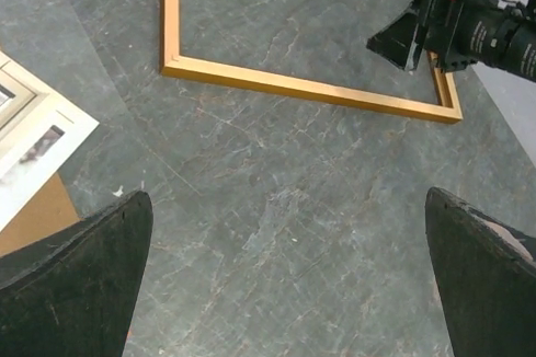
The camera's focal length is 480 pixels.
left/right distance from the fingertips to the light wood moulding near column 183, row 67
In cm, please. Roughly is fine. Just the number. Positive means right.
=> -11
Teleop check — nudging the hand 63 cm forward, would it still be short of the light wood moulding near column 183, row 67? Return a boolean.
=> false
